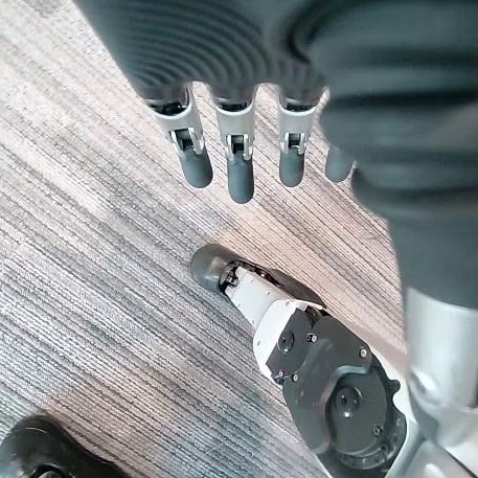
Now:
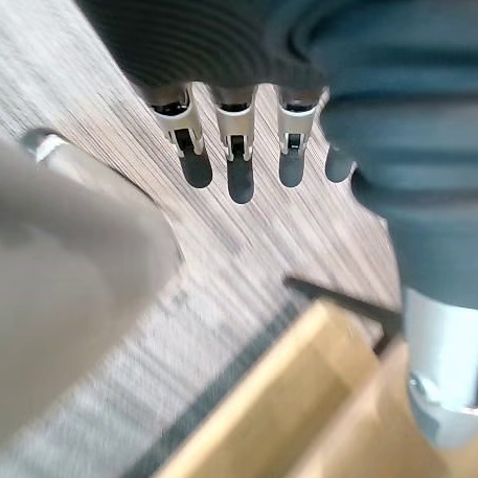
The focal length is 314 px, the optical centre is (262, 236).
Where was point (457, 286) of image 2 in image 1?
on the gripper
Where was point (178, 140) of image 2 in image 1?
on the gripper
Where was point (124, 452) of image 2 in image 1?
out of view
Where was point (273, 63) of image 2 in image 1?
on the gripper
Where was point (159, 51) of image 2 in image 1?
on the gripper
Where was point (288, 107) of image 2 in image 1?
on the gripper
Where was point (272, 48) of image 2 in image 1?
on the gripper
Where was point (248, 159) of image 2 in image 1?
on the gripper
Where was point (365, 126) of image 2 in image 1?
on the gripper
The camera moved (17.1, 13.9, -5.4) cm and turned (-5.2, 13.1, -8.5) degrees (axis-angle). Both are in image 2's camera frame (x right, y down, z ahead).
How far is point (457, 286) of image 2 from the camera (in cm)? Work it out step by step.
Same point in image 1: it moves with the camera, so can't triangulate
Depth ≈ 5.5 cm
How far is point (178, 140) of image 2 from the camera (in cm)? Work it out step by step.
Same point in image 1: it moves with the camera, so can't triangulate
Depth ≈ 13.3 cm
